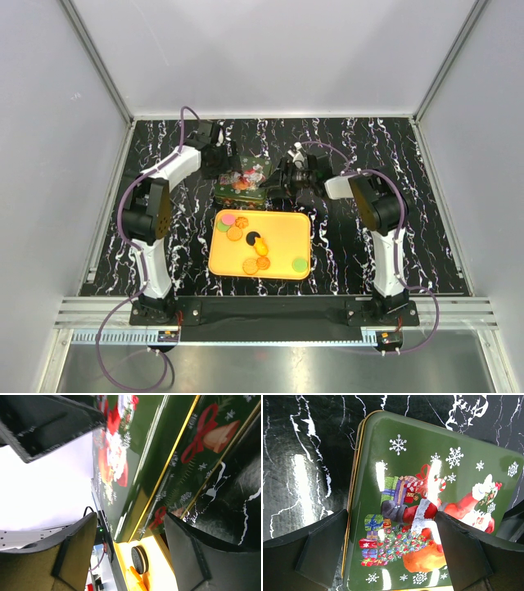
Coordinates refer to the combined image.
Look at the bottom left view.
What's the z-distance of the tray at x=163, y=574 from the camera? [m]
0.215

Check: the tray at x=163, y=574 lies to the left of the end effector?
no

